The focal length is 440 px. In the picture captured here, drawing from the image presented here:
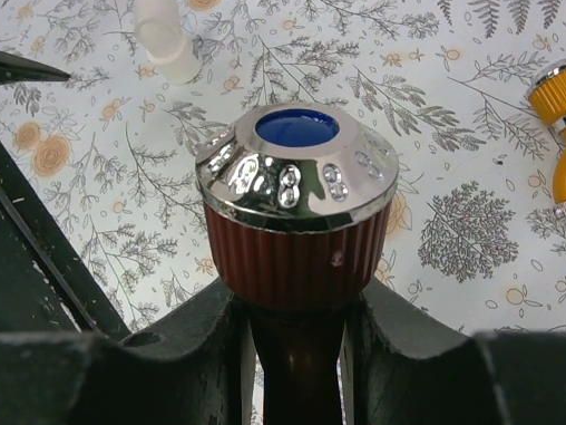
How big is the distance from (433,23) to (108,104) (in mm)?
280

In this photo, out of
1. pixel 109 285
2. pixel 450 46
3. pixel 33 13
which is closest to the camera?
pixel 450 46

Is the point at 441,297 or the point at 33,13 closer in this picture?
the point at 441,297

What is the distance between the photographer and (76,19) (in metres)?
0.439

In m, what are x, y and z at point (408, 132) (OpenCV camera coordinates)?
(0.086, -0.055, 0.295)

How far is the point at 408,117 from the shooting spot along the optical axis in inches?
11.73

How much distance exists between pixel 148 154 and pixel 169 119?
0.033 m

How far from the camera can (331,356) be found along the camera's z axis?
98 millimetres

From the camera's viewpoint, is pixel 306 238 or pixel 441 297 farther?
pixel 441 297

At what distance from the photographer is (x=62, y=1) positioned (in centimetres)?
45.4

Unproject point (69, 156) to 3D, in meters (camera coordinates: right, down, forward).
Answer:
(-0.185, -0.049, 0.386)

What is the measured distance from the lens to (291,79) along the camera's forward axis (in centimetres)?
33.7

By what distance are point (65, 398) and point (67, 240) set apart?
0.365m

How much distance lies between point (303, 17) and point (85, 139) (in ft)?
0.705

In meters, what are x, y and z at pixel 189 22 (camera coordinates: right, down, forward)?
(-0.083, -0.169, 0.389)

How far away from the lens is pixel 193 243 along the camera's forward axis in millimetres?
322

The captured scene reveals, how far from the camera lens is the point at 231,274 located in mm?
85

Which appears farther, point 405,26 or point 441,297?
point 405,26

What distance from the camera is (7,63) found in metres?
0.243

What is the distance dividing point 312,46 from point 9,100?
1.001 feet

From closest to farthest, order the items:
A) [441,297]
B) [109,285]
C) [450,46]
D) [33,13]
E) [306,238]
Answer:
[306,238], [441,297], [450,46], [109,285], [33,13]

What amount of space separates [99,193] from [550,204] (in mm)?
330

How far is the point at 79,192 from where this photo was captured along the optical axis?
0.370 m
